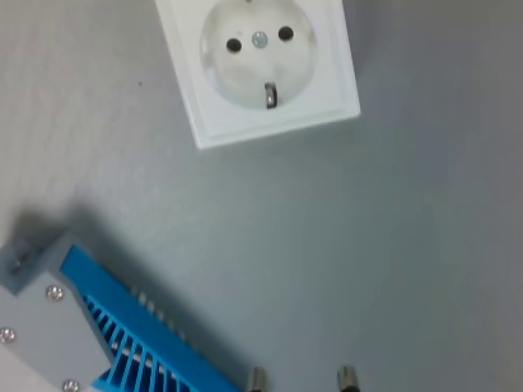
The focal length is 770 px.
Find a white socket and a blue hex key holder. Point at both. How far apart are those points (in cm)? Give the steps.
White socket: pixel (255, 29), depth: about 26.6 cm
Blue hex key holder: pixel (88, 331), depth: about 31.9 cm
Difference across the image: about 12.9 cm
Depth difference = 31.9 - 26.6 = 5.3 cm
Total distance = sqrt(difference across the image^2 + depth difference^2) = sqrt(12.9^2 + 5.3^2) = 13.9 cm
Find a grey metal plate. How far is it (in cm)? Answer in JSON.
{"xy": [458, 242], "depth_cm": 34.7}
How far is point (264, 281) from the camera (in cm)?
35.5
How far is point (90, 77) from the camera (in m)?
0.309
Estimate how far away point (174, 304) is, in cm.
36.0
